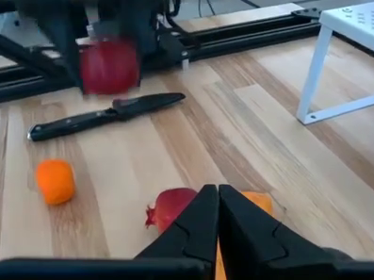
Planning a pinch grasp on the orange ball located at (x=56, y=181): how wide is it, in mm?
33mm
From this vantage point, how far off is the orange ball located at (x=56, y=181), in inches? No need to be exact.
11in
